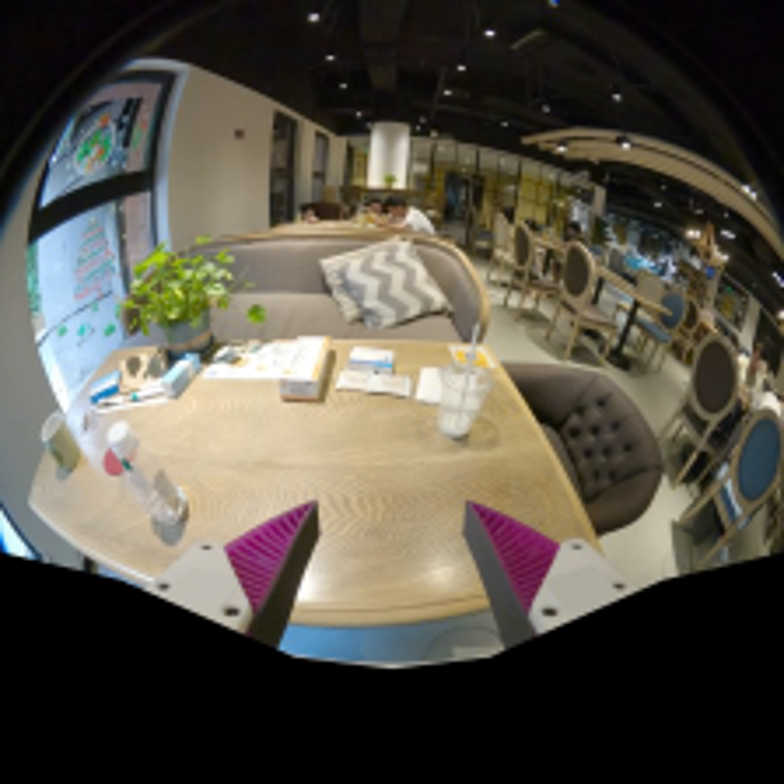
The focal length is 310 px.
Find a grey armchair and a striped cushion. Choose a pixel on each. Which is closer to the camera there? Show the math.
Grey armchair: pixel (596, 435), depth ≈ 77.5 cm
Striped cushion: pixel (393, 281), depth ≈ 129.8 cm
Comparison: 77.5 < 129.8
Answer: grey armchair
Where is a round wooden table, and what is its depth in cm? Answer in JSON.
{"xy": [334, 474], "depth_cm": 43.5}
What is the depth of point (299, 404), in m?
0.551
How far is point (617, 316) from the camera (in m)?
3.328
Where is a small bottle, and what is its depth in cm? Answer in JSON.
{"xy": [166, 509], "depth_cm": 30.1}
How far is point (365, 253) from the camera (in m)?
1.363
